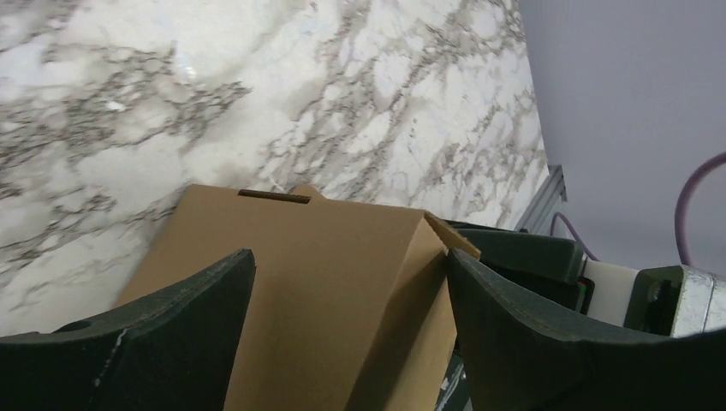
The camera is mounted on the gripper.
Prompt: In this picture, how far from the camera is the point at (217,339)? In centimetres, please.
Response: About 11.2 centimetres from the camera.

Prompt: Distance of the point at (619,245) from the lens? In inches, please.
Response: Maybe 31.5 inches.

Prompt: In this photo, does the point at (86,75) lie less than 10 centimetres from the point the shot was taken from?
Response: No.

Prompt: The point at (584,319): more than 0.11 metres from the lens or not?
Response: No.

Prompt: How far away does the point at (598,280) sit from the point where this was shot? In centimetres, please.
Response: The depth is 19.0 centimetres.

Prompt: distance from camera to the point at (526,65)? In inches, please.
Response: Somewhere near 25.8 inches.

